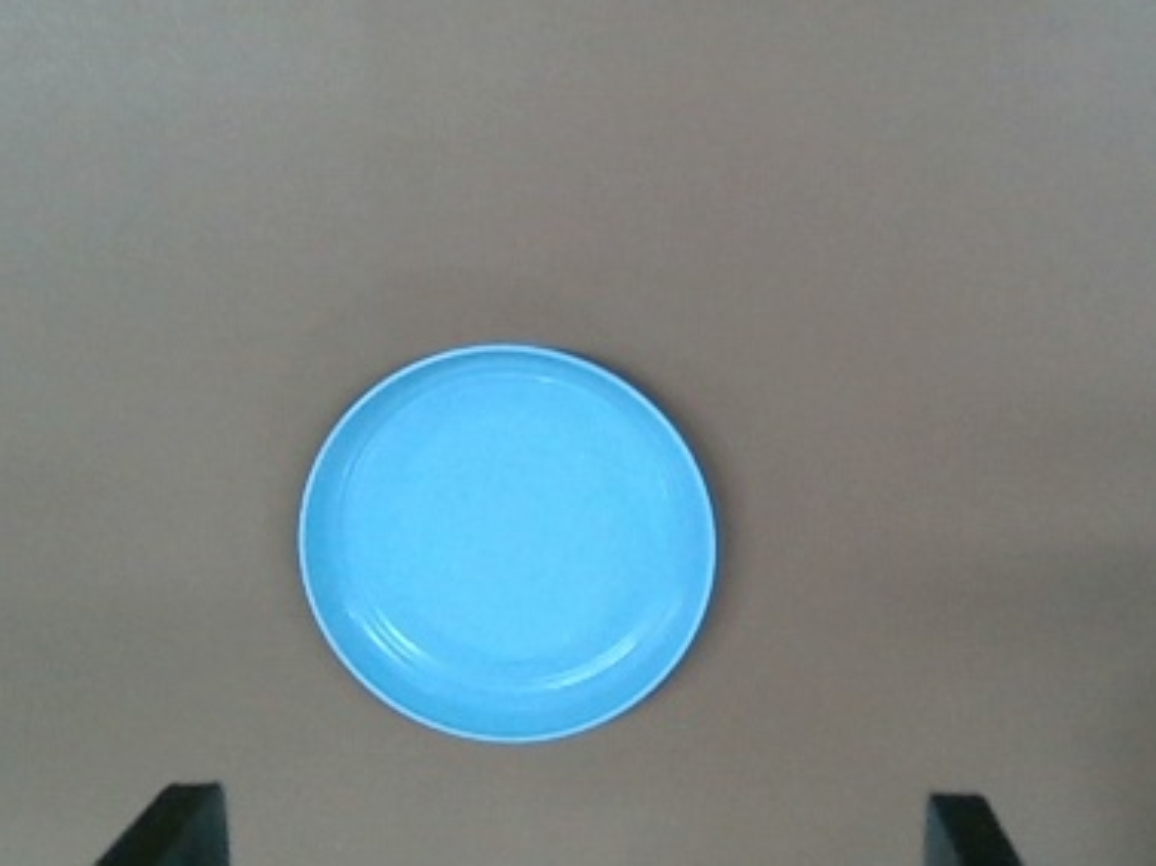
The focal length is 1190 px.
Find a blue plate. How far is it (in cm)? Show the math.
Pixel: (506, 524)
Endpoints: (301, 543), (714, 543)
Apparent span = 714 − 301 = 413 px
Real span ≈ 19.9 cm
Distance from the camera = focal length × real span / apparent span = 1190 × 19.9 / 413 = 57.3 cm
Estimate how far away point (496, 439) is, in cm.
56.9
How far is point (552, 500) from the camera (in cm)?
57.4
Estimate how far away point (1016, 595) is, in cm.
58.7
